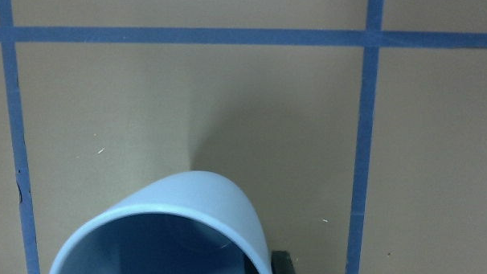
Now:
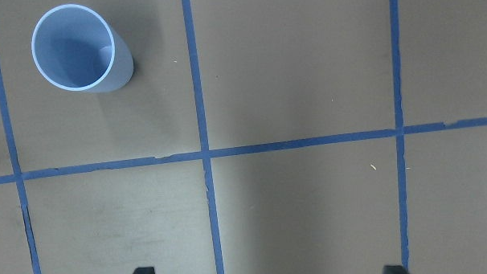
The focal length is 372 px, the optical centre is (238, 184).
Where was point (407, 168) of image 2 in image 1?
out of view
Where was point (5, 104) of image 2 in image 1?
[30, 240]
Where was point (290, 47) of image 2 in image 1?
out of view
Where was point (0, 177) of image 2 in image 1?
out of view
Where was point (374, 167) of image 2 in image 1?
out of view
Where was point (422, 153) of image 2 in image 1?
out of view
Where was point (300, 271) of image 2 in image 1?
out of view
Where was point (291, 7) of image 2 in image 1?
out of view
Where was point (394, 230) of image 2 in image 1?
out of view
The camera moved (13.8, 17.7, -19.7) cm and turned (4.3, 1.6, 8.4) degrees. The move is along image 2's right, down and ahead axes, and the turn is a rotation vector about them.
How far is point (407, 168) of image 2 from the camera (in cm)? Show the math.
In image 1: out of view, so can't triangulate
Estimated depth ≈ 47.1 cm
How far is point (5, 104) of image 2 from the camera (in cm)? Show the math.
In image 1: (30, 240)
Lens distortion: small
With the camera's turn undone = (30, 240) rotated by (-4.3, -1.6, -8.4) degrees = (25, 302)
Shift in y = 302 - 104 = 198 px
Pixels from centre = 302 - 184 = 118 px
Depth = (focal length · move down - pixels from centre · move ahead) / shift = (372 · 17.7 - 118 · (-19.7)) / 198 = (6584.4 - (-2324.6)) / 198 = 8909 / 198 = 45.0 cm
